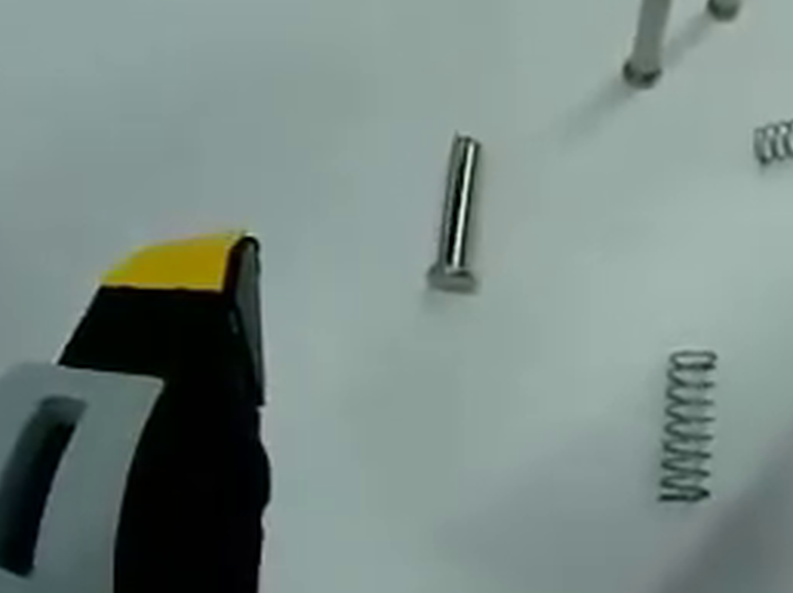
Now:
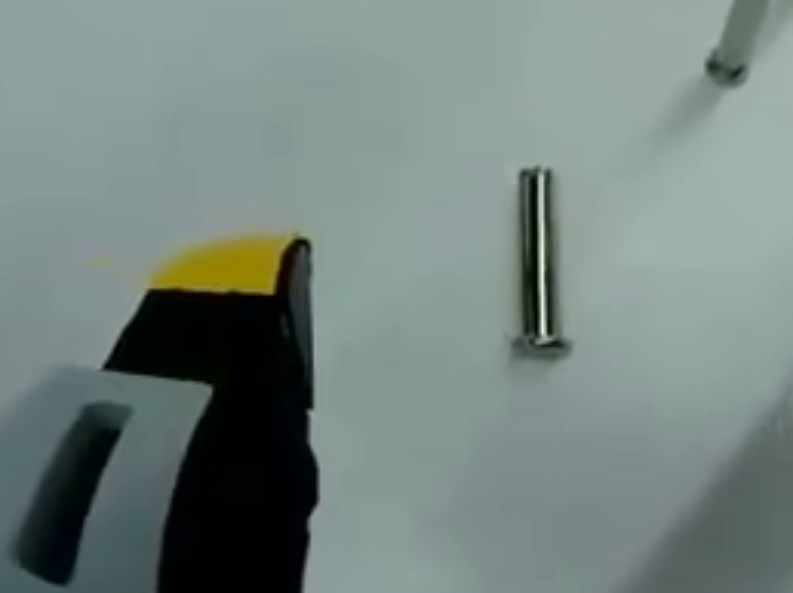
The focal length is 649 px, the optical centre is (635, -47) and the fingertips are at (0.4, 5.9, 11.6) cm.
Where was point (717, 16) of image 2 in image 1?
[632, 29]
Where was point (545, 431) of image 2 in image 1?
[453, 354]
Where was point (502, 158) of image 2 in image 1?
[442, 131]
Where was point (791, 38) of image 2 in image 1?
[702, 52]
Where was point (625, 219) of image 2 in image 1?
[537, 187]
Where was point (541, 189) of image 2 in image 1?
[470, 154]
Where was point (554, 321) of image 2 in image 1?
[467, 256]
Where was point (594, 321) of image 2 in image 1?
[501, 265]
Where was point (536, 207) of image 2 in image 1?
[464, 167]
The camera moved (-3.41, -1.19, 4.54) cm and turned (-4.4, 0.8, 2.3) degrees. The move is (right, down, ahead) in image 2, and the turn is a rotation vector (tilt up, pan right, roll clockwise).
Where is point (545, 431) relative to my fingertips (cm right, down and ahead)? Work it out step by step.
In image 1: (453, 354)
Lens distortion: too large to triangulate
Depth ≈ 14.3 cm
Right of the camera ≈ -2.5 cm
Down from the camera ≈ 13.3 cm
Offset = (right, down, depth) − fingertips = (-2.5, 13.3, 14.3) − (0.4, 5.9, 11.6) = (-2.9, 7.4, 2.7) cm
Between the fingers? no
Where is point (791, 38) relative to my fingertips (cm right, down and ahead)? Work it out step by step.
In image 1: (702, 52)
Lens distortion: small
Without the rotation = (702, 52) rotated by (4.4, -0.8, -2.3) degrees = (695, -1)
Shift in x = 695 − 791 = -96 px
Pixels from centre = 695 − 635 = 60 px
Depth = (focal length × move right − pixels from centre × move ahead) ÷ shift = (649 × (-3.41) − 60 × 4.54) ÷ (-96) = (-2213.09 − 272.4) ÷ (-96) = -2485.49 ÷ (-96) = 25.9 cm
Right of the camera ≈ 6.4 cm
Down from the camera ≈ 3.5 cm
Offset = (right, down, depth) − fingertips = (6.4, 3.5, 25.9) − (0.4, 5.9, 11.6) = (6.0, -2.4, 14.3) cm
Between the fingers? no
